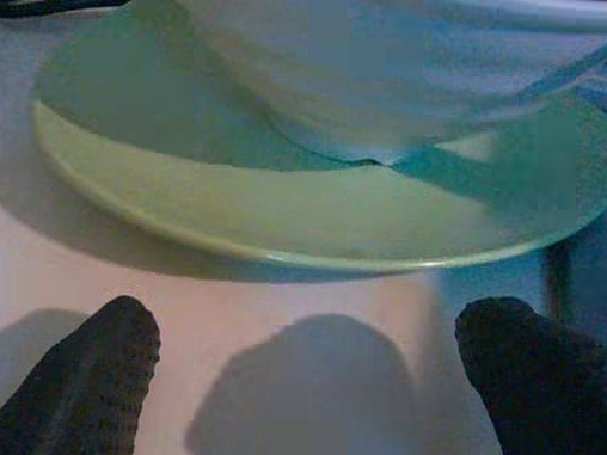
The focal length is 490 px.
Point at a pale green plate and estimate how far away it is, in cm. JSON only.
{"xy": [143, 124], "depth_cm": 15.3}
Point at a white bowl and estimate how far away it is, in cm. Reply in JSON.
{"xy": [378, 80], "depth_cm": 11.3}
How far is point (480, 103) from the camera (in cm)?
11.8
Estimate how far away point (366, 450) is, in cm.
9.8
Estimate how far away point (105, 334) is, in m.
0.082
